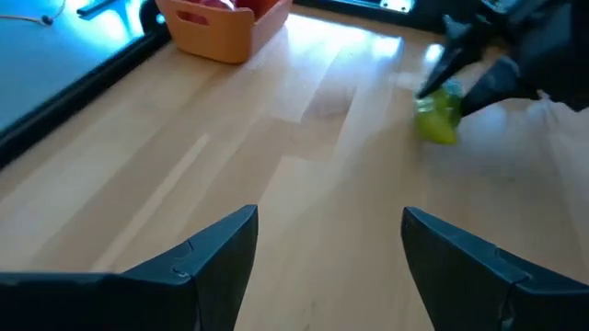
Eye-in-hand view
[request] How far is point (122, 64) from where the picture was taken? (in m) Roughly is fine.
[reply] 0.38 m
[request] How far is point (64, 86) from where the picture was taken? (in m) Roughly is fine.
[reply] 0.33 m
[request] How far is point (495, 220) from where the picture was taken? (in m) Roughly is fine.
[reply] 0.28 m
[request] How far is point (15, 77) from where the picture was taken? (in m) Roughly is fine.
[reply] 0.36 m
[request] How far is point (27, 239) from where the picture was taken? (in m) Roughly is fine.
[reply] 0.24 m
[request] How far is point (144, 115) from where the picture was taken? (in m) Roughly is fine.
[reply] 0.34 m
